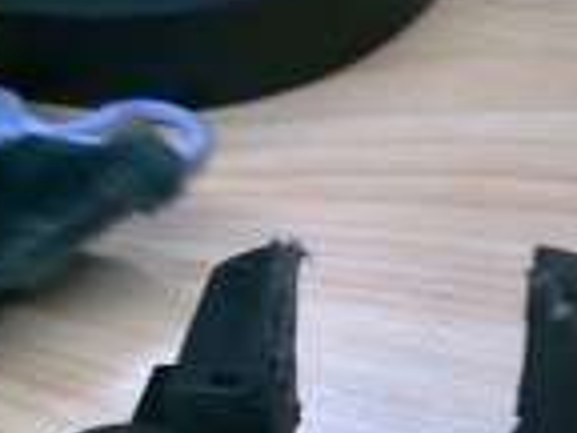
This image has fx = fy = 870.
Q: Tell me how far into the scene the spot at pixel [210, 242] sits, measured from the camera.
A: about 19.5 cm
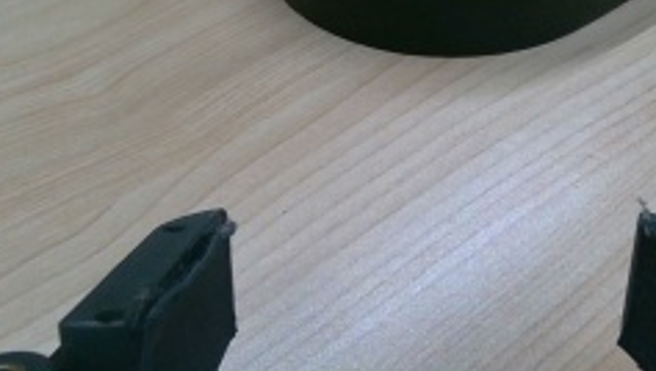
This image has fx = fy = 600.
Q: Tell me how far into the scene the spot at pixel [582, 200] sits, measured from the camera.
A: about 16.4 cm
